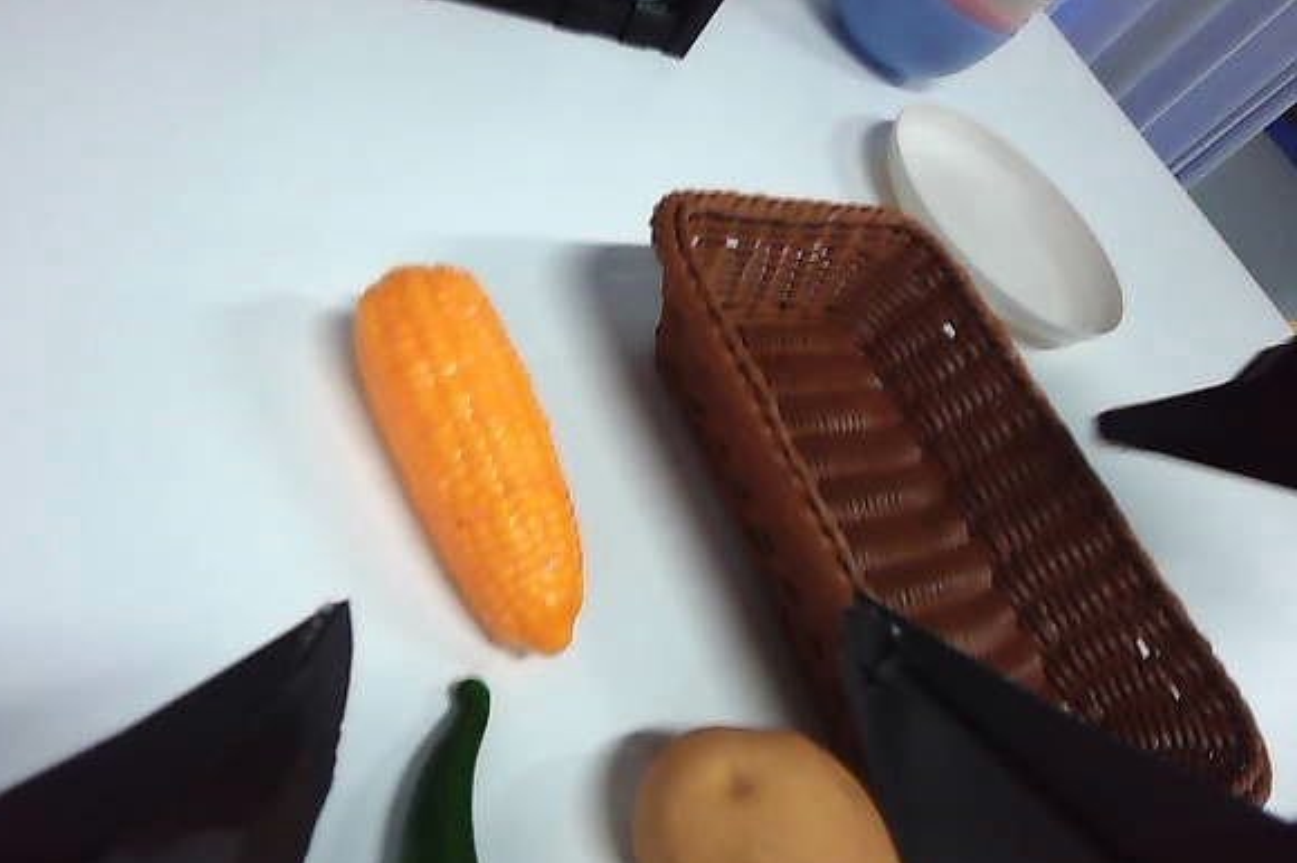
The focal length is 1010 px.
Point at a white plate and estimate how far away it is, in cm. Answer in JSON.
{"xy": [1000, 224], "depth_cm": 71.4}
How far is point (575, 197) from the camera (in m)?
0.496
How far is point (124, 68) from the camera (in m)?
0.394
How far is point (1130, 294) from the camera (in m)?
0.784
